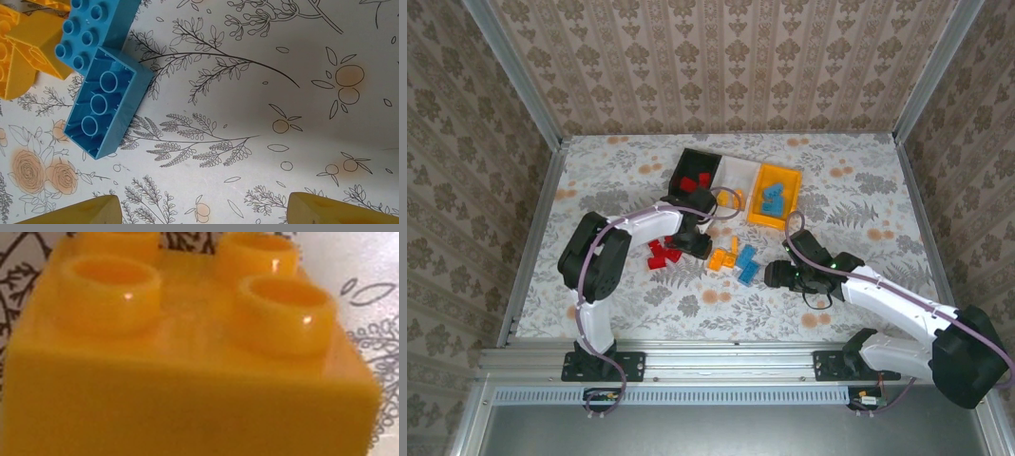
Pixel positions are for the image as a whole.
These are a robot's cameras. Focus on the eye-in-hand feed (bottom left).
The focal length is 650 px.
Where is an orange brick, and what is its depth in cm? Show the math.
Position in the image: (183, 450)
Opposite edges: (1, 426), (366, 452)
Span in the image = √((366 - 1)² + (452 - 426)²) = 366 px
Actual span ≈ 3.3 cm
Distance from the camera = focal length × actual span / span in the image = 650 × 3.3 / 366 = 5.9 cm
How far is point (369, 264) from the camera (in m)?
0.085
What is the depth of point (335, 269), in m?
0.085
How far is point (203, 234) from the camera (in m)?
0.083
